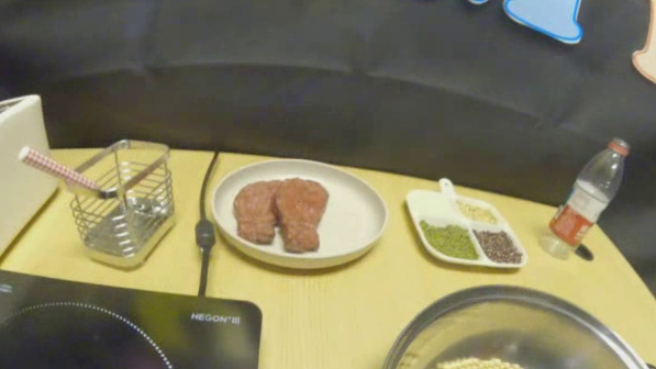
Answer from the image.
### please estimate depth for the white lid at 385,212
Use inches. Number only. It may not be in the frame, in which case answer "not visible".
not visible

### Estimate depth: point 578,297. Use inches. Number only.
15.0

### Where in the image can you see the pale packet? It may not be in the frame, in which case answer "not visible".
not visible

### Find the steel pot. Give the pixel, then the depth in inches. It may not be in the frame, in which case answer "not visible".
532,338, 10.2 inches

